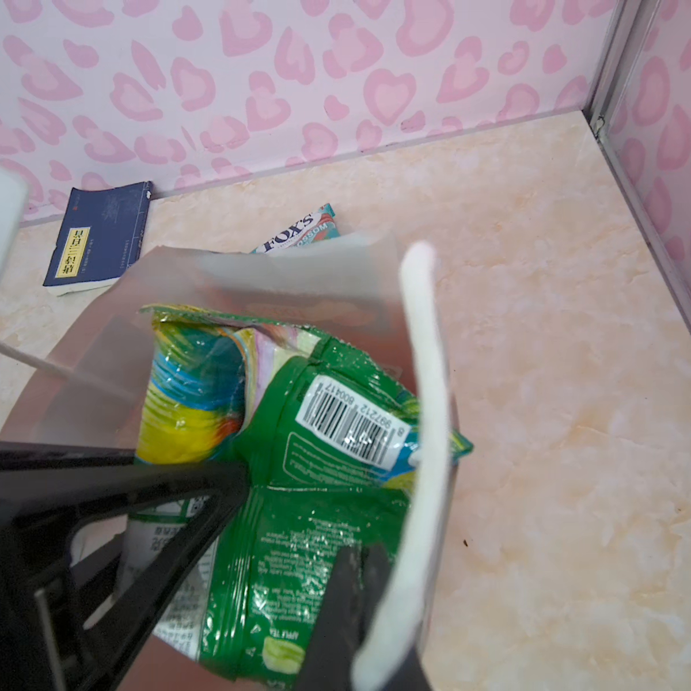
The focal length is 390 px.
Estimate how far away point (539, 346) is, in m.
0.409
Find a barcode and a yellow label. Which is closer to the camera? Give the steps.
Barcode: at (352, 422), depth ≈ 13.0 cm
Yellow label: at (74, 253), depth ≈ 58.1 cm
Compare the depths: 13.0 < 58.1
Closer: barcode
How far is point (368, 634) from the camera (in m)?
0.066
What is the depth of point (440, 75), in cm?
52.9
